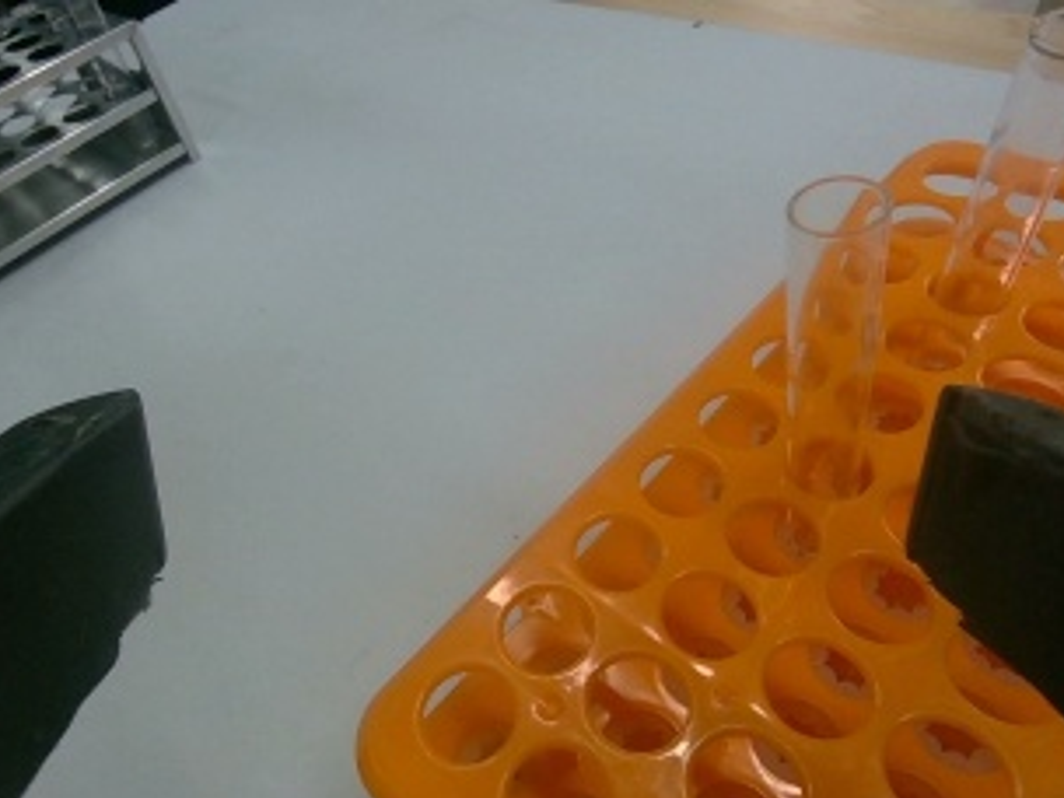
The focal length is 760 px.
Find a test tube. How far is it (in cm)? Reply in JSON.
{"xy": [971, 285], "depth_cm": 19.0}
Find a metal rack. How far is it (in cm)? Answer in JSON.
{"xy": [29, 131], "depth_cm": 36.4}
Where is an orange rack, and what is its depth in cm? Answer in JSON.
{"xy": [708, 673], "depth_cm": 13.9}
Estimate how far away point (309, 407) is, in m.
0.272
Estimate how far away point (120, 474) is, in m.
0.077
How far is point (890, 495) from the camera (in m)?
0.157
